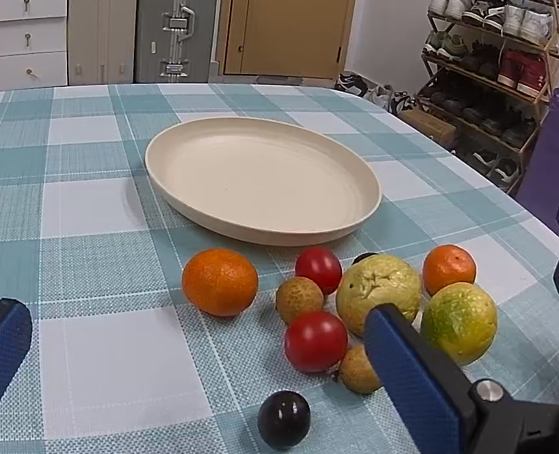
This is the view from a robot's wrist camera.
Q1. How far from the camera would you say the spot at pixel [471, 375] is? Round it.
A1. 21 centimeters, roughly.

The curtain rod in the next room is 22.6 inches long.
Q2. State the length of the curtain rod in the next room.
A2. The curtain rod is 22.6 inches long.

Q3. Where along the depth axis is the spot at pixel [326, 223], counting from the camera? Round it.
A3. The camera is 31 centimeters from the spot at pixel [326, 223].

Q4. With the dark plum seen at [283, 419] as zero, what's the depth of the spot at pixel [497, 190]? Round it.
A4. The spot at pixel [497, 190] is farther by 30 centimeters.

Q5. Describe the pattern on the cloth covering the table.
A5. It has a checked pattern of blue-green and white squares.

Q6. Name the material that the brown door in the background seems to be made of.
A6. Wood, by the look of it

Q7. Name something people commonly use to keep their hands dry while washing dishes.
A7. Rubber gloves

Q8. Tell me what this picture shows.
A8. Several round, fruit-like items in various colours sit on a covered table near an empty cream dish, with shoes on a rack in the background.

